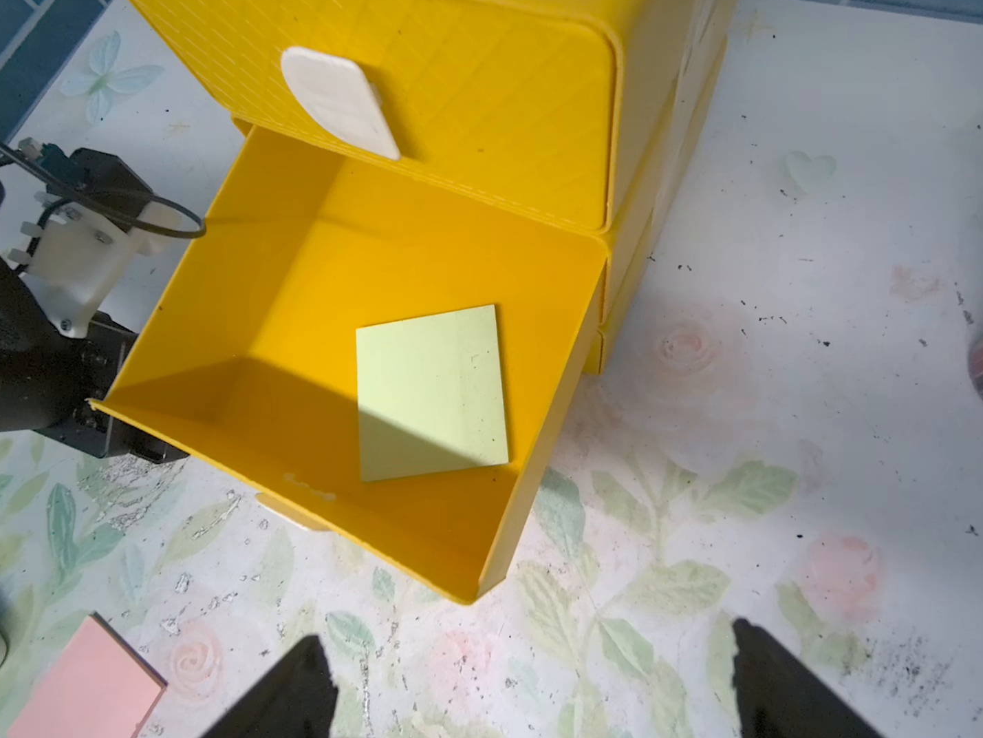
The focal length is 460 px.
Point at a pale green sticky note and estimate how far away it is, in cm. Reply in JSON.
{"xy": [428, 362], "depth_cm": 23.9}
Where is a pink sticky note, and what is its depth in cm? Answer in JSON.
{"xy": [84, 715], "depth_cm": 29.4}
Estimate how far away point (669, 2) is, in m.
0.121
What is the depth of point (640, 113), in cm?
13.5
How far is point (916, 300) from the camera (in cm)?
30.0
